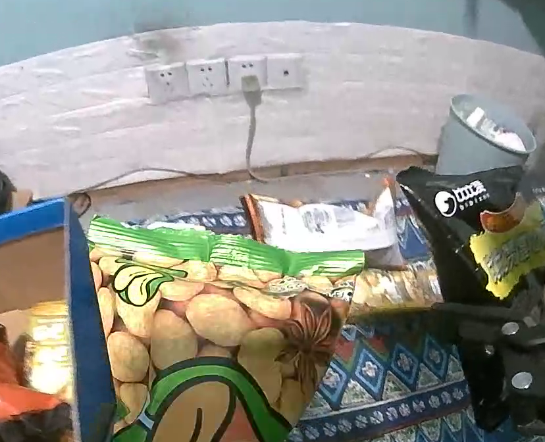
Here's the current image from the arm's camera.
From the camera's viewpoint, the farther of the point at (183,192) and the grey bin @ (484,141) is the point at (183,192).
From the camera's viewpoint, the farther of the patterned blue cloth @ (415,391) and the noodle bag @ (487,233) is the patterned blue cloth.
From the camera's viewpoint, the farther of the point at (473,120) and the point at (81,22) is the point at (473,120).
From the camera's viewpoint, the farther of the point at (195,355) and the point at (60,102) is the point at (60,102).
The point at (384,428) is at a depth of 279 millimetres.
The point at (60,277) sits 314 millimetres from the camera.
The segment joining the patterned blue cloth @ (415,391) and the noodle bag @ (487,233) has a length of 204 millimetres.
